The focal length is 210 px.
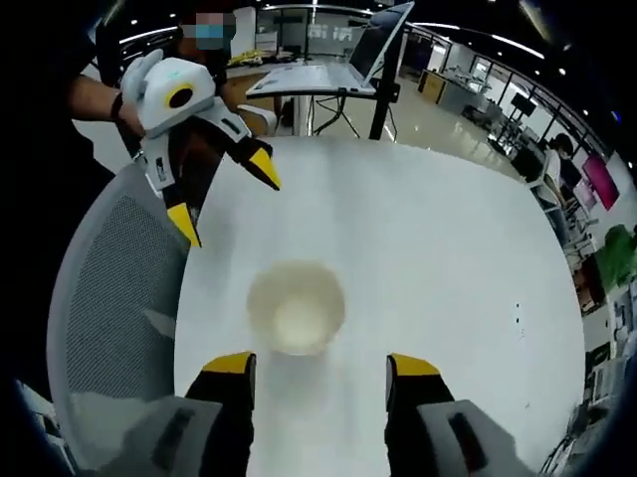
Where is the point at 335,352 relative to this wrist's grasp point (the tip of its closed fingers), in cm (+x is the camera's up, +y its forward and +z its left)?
(-6.4, 11.3, -0.9)

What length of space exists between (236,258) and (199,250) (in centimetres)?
6.9

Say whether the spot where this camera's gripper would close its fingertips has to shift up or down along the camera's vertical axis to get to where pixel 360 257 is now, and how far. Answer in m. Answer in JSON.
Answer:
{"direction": "up", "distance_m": 0.052}

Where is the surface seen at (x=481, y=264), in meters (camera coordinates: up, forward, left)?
(-0.018, 0.324, -0.319)

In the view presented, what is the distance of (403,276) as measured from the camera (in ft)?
0.979

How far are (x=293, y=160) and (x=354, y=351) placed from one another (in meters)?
0.383

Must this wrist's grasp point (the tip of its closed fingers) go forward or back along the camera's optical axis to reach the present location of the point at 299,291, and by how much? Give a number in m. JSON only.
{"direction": "forward", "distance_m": 0.049}

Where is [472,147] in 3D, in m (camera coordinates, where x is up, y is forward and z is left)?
(1.626, 2.204, -2.283)

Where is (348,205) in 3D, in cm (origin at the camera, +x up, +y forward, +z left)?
(8.9, 35.8, -5.1)

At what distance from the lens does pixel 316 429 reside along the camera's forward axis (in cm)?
18.8

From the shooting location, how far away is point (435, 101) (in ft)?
9.472

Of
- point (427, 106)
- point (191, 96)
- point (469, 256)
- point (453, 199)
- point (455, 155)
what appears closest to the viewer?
point (191, 96)

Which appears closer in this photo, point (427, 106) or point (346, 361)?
point (346, 361)

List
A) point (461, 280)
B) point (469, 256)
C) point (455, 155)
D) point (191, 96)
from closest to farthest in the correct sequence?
point (191, 96), point (461, 280), point (469, 256), point (455, 155)

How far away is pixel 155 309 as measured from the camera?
27.5cm

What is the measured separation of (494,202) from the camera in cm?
43.6

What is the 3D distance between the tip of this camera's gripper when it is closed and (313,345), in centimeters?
3.4

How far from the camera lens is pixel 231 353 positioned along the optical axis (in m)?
0.226

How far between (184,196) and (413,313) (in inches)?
12.48

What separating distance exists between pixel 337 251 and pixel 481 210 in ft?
1.341

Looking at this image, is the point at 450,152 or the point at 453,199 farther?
the point at 450,152

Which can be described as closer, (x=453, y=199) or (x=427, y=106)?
(x=453, y=199)

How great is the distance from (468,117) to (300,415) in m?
5.219

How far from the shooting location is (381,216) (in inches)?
13.87

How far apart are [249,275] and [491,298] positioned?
423mm

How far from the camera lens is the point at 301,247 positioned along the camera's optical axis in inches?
12.12

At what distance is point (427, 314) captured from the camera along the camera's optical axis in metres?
0.271
